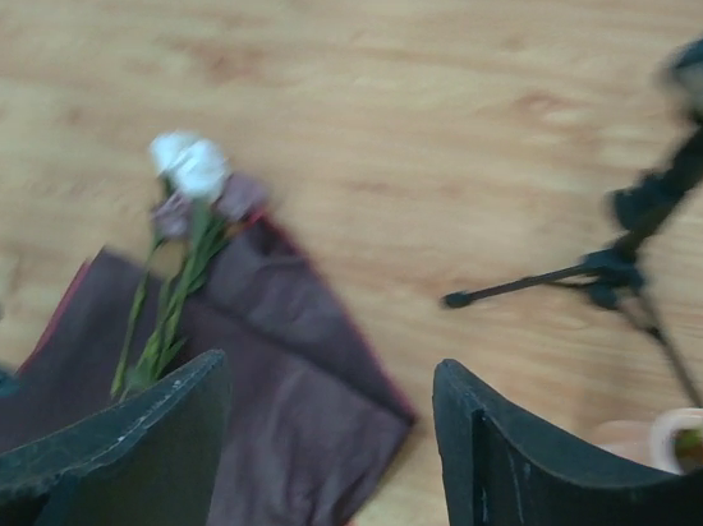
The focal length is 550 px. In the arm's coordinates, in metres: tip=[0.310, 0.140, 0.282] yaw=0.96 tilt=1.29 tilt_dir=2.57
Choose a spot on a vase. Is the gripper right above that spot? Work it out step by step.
Vase: pixel (637, 441)
Going straight down, the gripper lands at: (402, 469)
Error right in the image: about 0.128 m
Error up in the image: about 0.000 m
Image right, in the arm's axes = (cos(yaw), sin(yaw)) = (cos(0.96), sin(0.96)) = (0.574, 0.819)
Image up, in the arm's axes = (-sin(yaw), cos(yaw)) = (-0.819, 0.574)
Move = error right * image right + error up * image up = 0.128 * (0.574, 0.819) + 0.000 * (-0.819, 0.574) = (0.073, 0.105) m
New position = tip + move = (0.310, 0.140) + (0.073, 0.105) = (0.383, 0.245) m
Distance to move = sqrt(0.073^2 + 0.105^2) = 0.128 m
Lined up (within 0.02 m)? 0.128 >= 0.02, so no
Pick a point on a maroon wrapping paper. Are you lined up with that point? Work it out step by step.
Maroon wrapping paper: pixel (321, 421)
Going straight down, the gripper lands at: (402, 469)
Error right in the image: about -0.051 m
Error up in the image: about 0.029 m
Image right, in the arm's axes = (cos(yaw), sin(yaw)) = (cos(0.96), sin(0.96)) = (0.574, 0.819)
Image up, in the arm's axes = (-sin(yaw), cos(yaw)) = (-0.819, 0.574)
Move = error right * image right + error up * image up = -0.051 * (0.574, 0.819) + 0.029 * (-0.819, 0.574) = (-0.053, -0.025) m
New position = tip + move = (0.310, 0.140) + (-0.053, -0.025) = (0.257, 0.115) m
Distance to move = sqrt((-0.053)^2 + (-0.025)^2) = 0.059 m
Lined up (within 0.02 m)? 0.059 >= 0.02, so no
